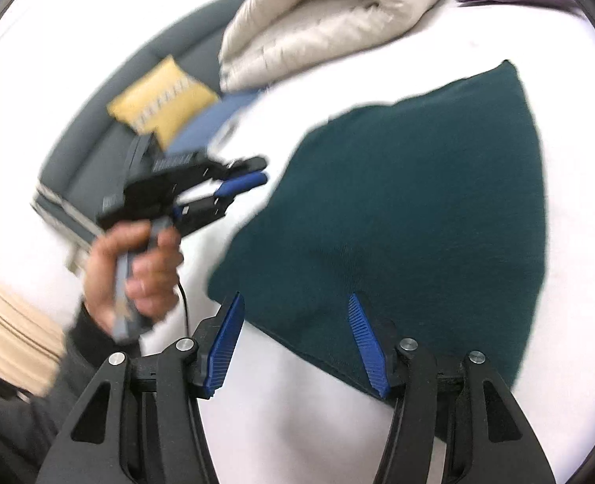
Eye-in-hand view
What depth does the camera see pixel (x=432, y=61) at, in cm? -> About 26.6 cm.
Pixel (x=387, y=68) closer than 60 cm to the lens? Reply YES or NO. -> YES.
From the camera's point of view, is pixel (x=321, y=240) more than 30 cm away? Reply YES or NO. -> NO.
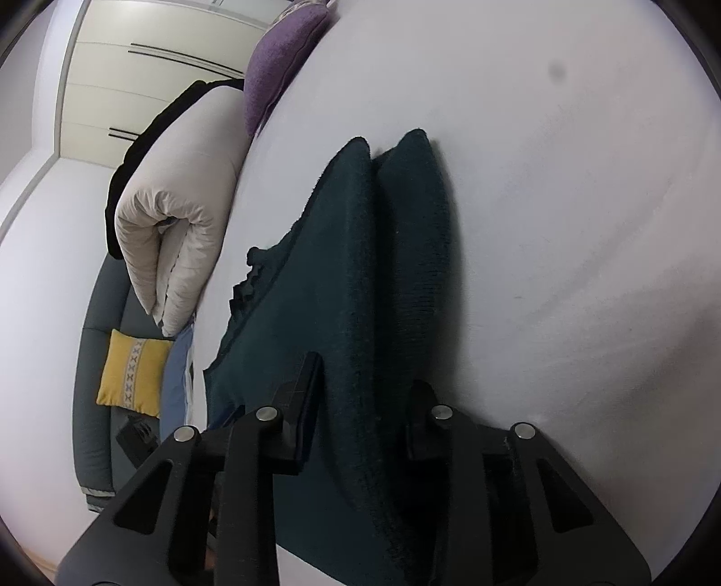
What depth does the camera see pixel (x=509, y=148) at, in cm? -> About 8.6 cm.
Pixel (x=356, y=65) closer than 9 cm to the lens? Reply YES or NO. -> NO.
From the camera's point of view, is pixel (x=507, y=326) more than 4.2 cm away? Reply YES or NO. -> YES.
